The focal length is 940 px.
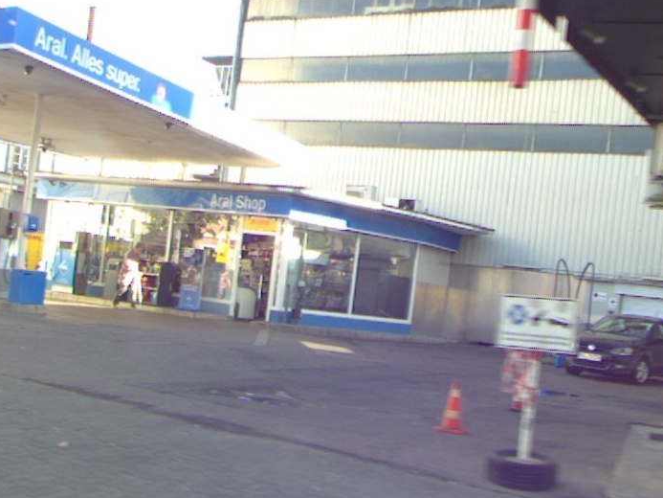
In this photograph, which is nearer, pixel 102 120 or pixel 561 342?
pixel 561 342

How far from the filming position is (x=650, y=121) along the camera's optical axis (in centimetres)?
1005

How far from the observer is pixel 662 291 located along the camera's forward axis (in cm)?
2583

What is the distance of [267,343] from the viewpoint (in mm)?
18256

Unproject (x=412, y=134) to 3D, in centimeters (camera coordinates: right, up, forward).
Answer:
(260, 349, 3027)

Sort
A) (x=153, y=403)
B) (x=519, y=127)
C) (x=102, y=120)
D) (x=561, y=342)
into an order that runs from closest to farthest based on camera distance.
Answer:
(x=561, y=342)
(x=153, y=403)
(x=102, y=120)
(x=519, y=127)

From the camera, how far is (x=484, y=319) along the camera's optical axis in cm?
2840

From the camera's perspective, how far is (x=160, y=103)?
59.2ft

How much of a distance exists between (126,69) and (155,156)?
24.4ft

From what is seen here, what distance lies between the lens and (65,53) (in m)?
15.4

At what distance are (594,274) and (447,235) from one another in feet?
14.5

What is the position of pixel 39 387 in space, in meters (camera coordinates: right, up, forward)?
(-3.04, -1.38, 9.75)

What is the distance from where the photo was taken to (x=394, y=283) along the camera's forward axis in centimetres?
3200

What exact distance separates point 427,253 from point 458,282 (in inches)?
79.7

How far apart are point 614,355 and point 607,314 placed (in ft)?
24.0

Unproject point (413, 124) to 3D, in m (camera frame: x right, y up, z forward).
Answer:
(2.61, 3.73, 30.06)

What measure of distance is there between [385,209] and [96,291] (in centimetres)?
895

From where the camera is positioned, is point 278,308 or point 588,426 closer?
point 588,426

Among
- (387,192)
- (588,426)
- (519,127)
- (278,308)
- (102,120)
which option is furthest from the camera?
(387,192)

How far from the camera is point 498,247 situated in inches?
1113

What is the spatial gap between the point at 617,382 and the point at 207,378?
11953 millimetres

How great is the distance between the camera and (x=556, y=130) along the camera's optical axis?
2790 cm

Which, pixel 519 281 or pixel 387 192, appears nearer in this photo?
pixel 519 281
